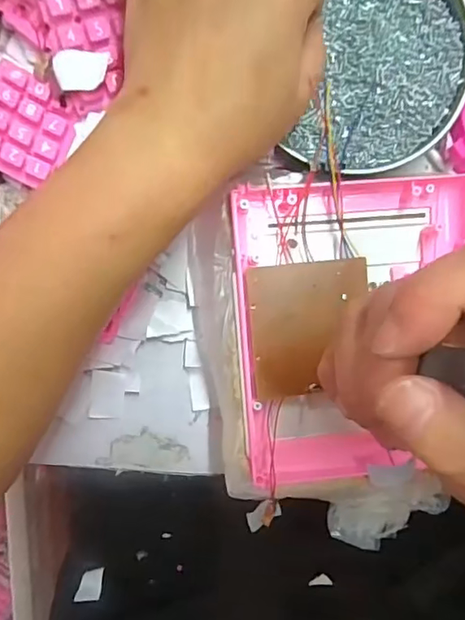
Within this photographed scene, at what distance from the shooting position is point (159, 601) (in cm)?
39.4

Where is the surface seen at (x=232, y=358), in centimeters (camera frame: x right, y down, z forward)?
(0.0, 2.8, 28.9)

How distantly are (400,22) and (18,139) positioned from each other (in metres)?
0.229

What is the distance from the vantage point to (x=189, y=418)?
0.327 m

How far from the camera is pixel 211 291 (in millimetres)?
295

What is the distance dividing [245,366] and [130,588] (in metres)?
0.234

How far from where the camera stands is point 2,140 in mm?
299

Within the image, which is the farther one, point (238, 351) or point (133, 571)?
point (133, 571)

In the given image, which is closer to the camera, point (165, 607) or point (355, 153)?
point (355, 153)

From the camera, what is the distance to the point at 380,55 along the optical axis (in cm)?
32.2

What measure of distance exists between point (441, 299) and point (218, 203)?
0.588 ft

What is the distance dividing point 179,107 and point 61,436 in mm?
202

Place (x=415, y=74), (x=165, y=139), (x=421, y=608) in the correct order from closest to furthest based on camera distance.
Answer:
(x=165, y=139) < (x=415, y=74) < (x=421, y=608)

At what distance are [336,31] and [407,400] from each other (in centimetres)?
25.8

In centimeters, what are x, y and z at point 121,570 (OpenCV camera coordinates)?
(-8.8, 20.7, 40.2)

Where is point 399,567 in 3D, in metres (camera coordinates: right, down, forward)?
(0.127, 0.196, 0.383)

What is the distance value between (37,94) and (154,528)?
316mm

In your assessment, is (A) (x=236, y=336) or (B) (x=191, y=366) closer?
(A) (x=236, y=336)

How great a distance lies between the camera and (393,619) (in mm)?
371

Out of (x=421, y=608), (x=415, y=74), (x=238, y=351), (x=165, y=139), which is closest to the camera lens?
(x=165, y=139)

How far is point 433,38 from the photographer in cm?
32.2

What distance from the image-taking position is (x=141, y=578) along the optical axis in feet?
1.314

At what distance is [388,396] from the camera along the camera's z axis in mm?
141
